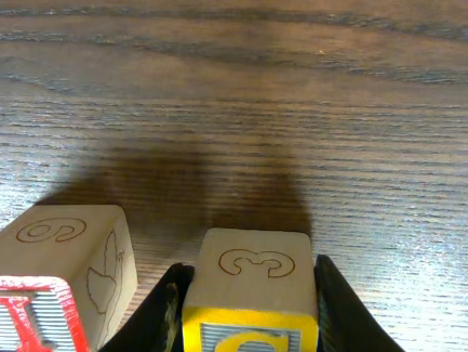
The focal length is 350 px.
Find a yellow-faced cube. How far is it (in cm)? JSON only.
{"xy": [250, 301], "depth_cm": 7.6}
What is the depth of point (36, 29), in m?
0.09
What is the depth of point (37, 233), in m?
0.09
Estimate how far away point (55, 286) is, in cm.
7.6
